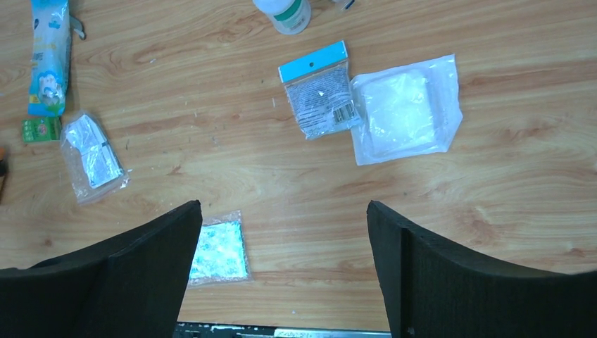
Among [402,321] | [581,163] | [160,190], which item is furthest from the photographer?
[160,190]

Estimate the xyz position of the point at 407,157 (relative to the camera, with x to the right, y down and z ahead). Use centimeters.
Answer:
(11.7, -1.0, 31.7)

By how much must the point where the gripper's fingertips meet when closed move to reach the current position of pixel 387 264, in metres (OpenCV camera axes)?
(0.042, 0.018, -0.032)

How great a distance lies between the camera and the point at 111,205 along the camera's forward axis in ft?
1.403

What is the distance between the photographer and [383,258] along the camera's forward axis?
12.3 cm

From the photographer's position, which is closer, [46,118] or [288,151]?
[288,151]

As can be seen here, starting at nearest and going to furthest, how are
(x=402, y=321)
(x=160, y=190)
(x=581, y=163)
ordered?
(x=402, y=321)
(x=581, y=163)
(x=160, y=190)

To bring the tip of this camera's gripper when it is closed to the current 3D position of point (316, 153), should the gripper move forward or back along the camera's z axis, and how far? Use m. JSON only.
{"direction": "forward", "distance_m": 0.194}

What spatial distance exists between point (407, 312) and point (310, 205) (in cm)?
25.3

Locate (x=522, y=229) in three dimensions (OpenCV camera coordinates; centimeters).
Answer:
(22.0, 6.0, 29.1)

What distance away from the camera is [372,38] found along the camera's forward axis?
1.052 feet

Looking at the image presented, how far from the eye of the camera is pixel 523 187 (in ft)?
0.949

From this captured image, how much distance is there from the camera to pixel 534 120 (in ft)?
0.932

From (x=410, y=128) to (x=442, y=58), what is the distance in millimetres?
78

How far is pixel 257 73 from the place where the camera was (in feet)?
1.174

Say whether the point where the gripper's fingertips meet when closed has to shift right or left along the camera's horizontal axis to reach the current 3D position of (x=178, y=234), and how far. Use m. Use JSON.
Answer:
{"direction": "left", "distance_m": 0.041}

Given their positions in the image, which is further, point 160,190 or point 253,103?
point 160,190

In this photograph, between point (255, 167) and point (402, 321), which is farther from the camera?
point (255, 167)

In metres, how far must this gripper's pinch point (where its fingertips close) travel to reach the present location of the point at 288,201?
0.207

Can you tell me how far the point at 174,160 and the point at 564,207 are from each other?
430mm

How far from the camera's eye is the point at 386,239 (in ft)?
0.389

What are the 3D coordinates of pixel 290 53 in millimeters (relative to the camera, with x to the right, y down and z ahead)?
(-6, -130, 346)

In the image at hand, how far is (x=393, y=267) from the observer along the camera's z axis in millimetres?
110

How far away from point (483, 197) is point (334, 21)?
241 millimetres

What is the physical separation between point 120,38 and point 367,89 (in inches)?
13.46

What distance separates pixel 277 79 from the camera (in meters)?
0.351

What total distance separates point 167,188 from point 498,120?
39.0 cm
